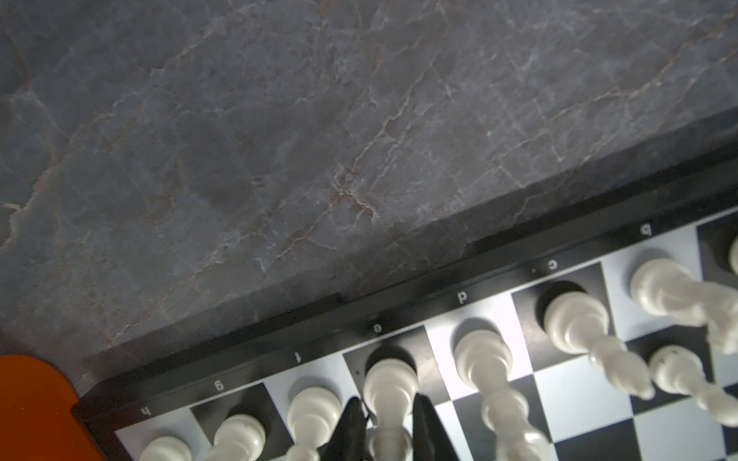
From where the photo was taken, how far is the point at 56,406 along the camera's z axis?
5.48 inches

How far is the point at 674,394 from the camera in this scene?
11.2 cm

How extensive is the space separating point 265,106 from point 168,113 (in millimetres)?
34

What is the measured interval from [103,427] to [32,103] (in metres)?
0.115

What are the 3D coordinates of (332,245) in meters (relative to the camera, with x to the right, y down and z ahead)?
(-0.014, 0.006, 0.125)

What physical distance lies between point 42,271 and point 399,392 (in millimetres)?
146

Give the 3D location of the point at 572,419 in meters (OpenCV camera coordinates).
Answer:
(0.078, 0.067, 0.117)

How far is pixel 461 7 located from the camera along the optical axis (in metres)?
0.102

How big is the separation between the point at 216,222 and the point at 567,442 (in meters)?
0.157

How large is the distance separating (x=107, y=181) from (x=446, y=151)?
12.5 centimetres

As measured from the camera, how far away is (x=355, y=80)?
0.361ft

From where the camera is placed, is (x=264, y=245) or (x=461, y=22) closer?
(x=461, y=22)

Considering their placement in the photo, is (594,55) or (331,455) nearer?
(331,455)

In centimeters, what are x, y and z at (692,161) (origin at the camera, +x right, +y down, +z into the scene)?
(11.5, -2.3, 10.5)

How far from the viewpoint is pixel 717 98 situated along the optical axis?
0.336ft

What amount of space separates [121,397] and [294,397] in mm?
69

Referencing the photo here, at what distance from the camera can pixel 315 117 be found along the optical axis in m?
0.114

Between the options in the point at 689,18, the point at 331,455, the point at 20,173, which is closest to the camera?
the point at 331,455

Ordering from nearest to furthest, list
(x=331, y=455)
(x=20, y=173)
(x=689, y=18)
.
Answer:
(x=331, y=455) → (x=689, y=18) → (x=20, y=173)

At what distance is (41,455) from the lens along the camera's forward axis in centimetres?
13.0

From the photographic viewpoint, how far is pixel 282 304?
0.433 ft

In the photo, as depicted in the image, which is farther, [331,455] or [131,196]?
[131,196]

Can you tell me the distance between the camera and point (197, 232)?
0.127m
